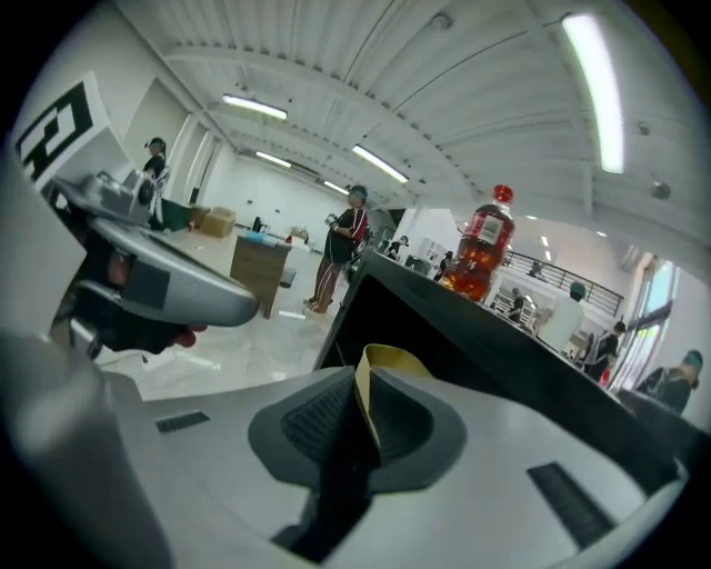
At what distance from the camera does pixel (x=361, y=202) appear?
1.77 metres
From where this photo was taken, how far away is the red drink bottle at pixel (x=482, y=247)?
0.17 metres
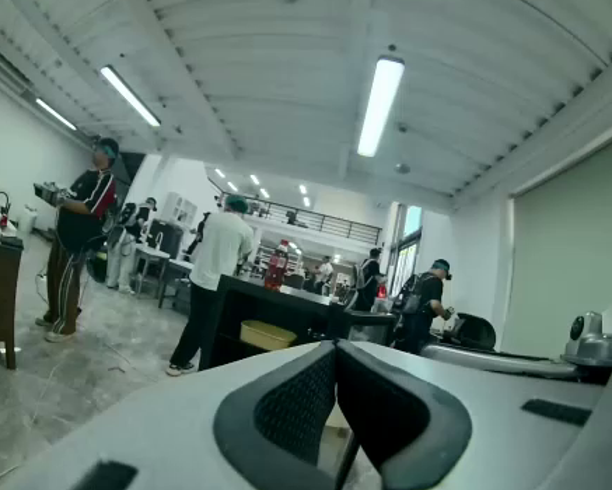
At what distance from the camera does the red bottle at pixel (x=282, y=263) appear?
0.67 metres
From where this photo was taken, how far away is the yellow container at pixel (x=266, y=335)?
0.58 metres
